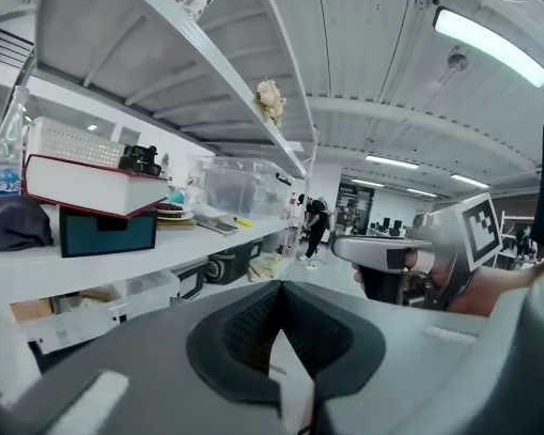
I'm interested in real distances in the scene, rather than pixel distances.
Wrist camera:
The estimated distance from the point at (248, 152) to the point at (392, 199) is 5.67 m.
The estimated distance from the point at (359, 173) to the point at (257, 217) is 5.18 m.
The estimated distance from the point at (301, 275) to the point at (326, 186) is 3.31 m.
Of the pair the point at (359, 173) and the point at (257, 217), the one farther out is the point at (359, 173).
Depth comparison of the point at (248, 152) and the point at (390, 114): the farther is the point at (390, 114).
